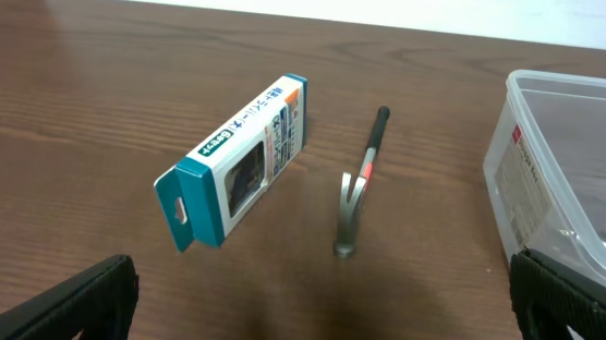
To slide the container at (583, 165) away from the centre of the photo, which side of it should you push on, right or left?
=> left
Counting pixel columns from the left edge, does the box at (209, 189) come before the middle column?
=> yes
